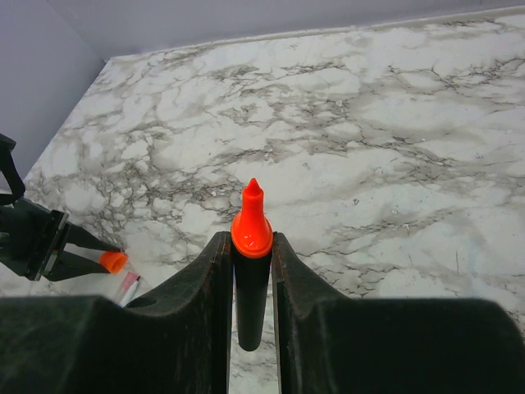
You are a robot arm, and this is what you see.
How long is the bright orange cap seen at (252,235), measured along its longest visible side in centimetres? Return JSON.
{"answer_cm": 2.5}

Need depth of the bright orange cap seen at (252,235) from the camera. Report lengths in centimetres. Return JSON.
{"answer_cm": 12.0}

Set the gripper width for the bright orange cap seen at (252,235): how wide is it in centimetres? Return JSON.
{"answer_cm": 1.3}

